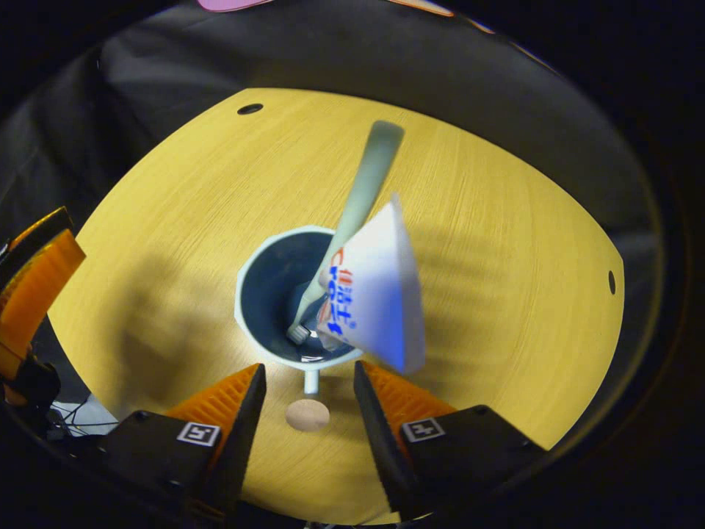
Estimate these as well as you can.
Is distance camera to the point at (462, 244) smaller than 60 centimeters?
Yep.
Checking: how far is the point at (125, 236) from my camera right now? (Unit: centimeters)
23.7
Depth comparison between the point at (221, 230) and the point at (183, 306): which is farther?
point at (221, 230)
What's the camera's distance to the point at (203, 366)? (Unit: centimeters)
19.0
What distance is the point at (258, 224) from the camera at? (Unit: centimeters)
25.6
does the point at (125, 167) sit further than 38 centimeters away from the lens
Yep.
